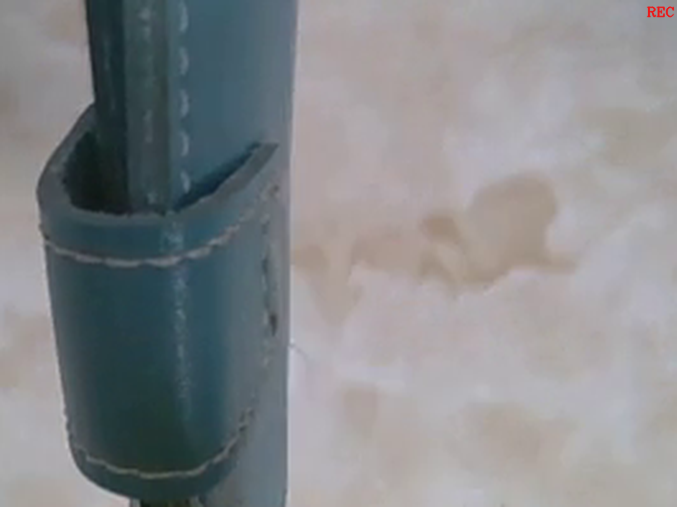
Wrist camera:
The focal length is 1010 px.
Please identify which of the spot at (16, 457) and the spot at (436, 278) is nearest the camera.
spot at (16, 457)

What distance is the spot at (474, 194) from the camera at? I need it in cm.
26.5

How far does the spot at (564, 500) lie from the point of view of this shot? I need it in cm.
27.5

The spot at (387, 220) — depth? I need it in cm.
25.6

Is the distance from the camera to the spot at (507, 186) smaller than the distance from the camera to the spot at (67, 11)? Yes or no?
No

